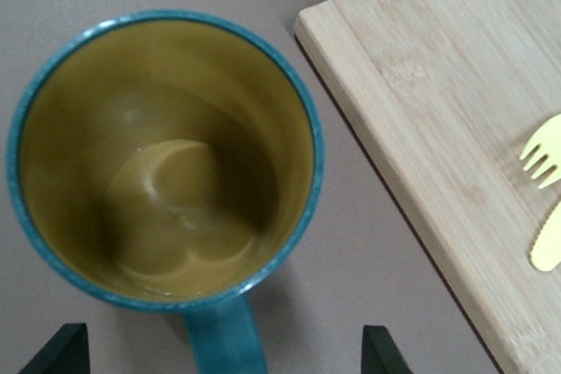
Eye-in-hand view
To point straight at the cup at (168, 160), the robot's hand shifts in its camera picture up.
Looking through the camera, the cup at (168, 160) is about 212 millimeters away.
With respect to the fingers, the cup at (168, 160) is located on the left.
